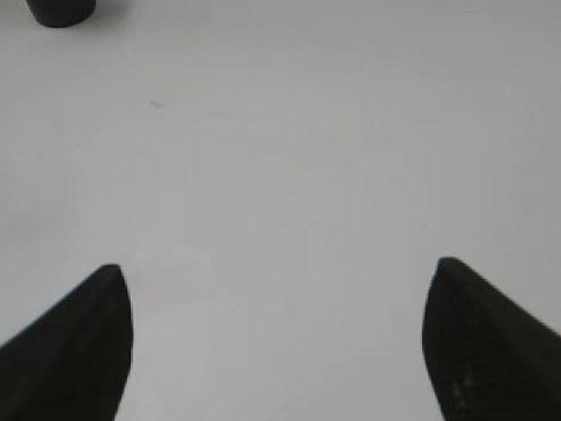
| estimated depth of the spot at (x=205, y=82) | 0.459m |
| Euclidean distance the spot at (x=104, y=6) to the spot at (x=205, y=82) | 0.146m |
| camera proximity the spot at (x=104, y=6) vs the spot at (x=389, y=357) | the spot at (x=389, y=357) |
| distance from camera to the spot at (x=295, y=163) | 0.407m |
